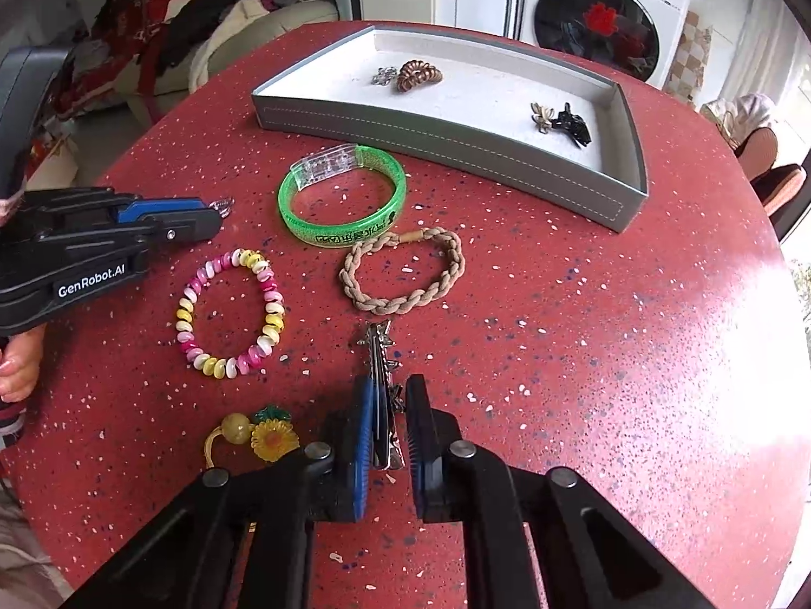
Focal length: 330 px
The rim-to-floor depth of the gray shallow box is 0.031 metres.
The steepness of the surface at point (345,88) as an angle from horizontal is 0°.
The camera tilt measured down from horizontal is 62°.
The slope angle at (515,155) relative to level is 87°.
